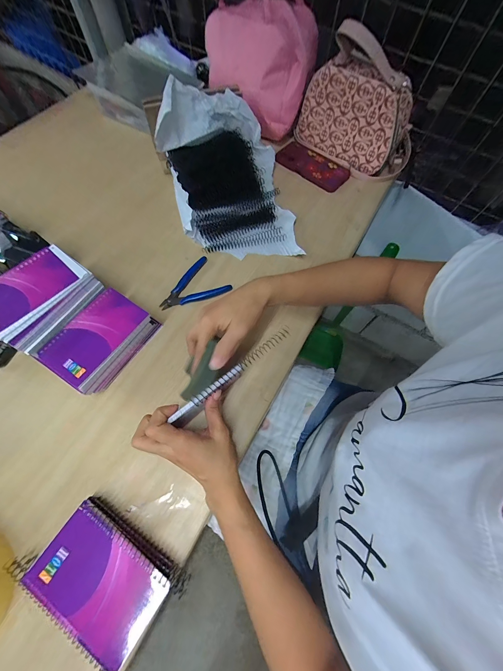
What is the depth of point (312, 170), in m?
0.582
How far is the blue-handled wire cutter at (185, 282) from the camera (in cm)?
45.6
